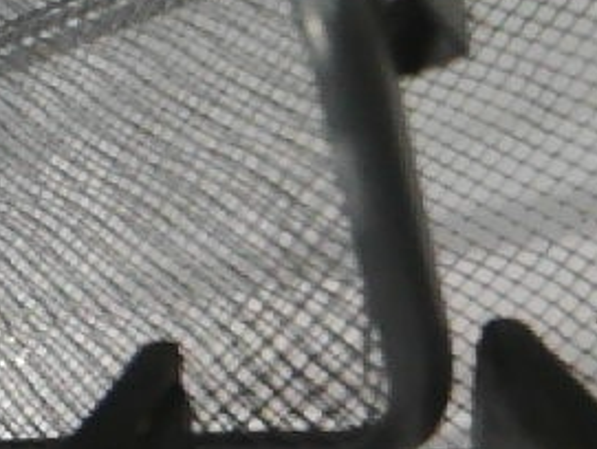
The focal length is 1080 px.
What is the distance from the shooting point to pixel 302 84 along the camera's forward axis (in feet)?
0.827

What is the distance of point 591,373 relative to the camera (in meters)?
0.213

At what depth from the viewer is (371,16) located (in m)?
0.077

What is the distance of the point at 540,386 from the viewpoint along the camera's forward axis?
0.098 m

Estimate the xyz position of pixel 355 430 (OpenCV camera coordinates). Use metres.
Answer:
(0.006, 0.023, 0.123)

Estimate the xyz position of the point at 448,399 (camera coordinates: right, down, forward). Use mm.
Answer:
(13, 15, 94)

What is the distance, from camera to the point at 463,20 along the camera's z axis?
83mm

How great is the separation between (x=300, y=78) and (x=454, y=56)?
0.171m

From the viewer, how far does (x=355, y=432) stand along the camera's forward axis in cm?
12.3

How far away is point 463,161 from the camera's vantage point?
0.228 m

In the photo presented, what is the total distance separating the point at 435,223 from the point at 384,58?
0.516 ft

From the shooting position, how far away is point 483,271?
22.8cm

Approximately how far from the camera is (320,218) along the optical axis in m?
0.253

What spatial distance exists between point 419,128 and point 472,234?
2.6 cm

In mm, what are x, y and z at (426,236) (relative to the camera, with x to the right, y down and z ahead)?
(10, 1, 85)

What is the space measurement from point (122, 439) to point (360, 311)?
15.7 centimetres
